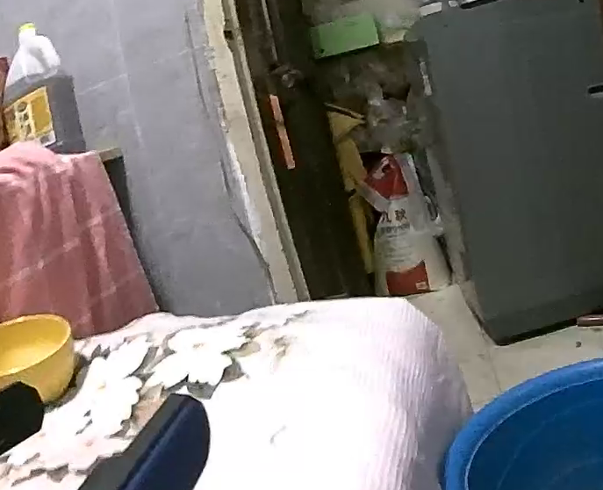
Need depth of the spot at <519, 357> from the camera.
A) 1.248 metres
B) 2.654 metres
A) 1.248 metres

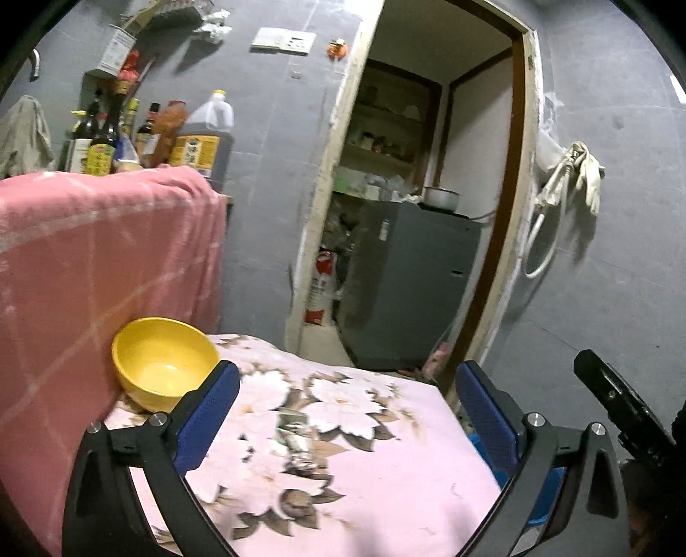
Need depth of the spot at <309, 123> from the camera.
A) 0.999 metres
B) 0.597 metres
B) 0.597 metres

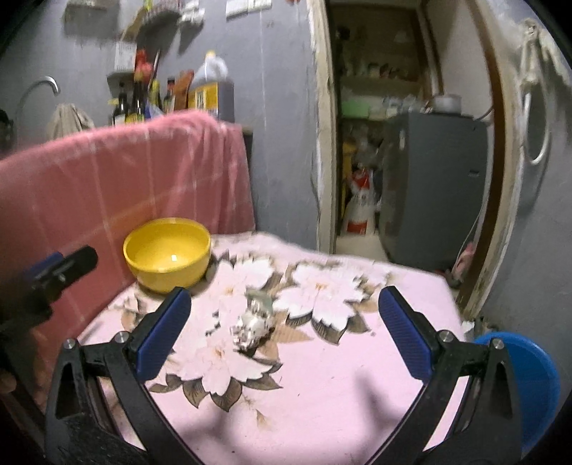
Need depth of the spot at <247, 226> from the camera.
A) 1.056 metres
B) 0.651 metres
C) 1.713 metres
B) 0.651 metres

